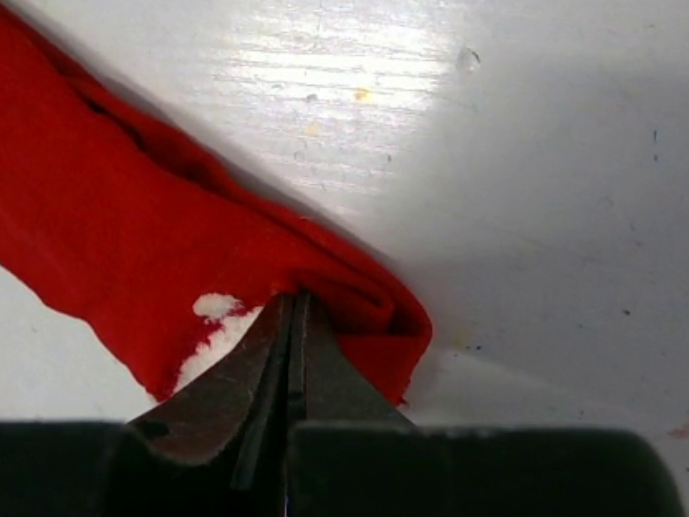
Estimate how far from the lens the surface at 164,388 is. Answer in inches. Close to 7.3 in.
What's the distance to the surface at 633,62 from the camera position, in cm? Approximately 10.1 cm.
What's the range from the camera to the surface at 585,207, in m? 0.117 m from the camera.
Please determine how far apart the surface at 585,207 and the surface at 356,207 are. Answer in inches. I get 1.8 in.
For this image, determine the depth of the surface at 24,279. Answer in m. 0.187 m.
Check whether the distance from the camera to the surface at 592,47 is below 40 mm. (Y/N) N
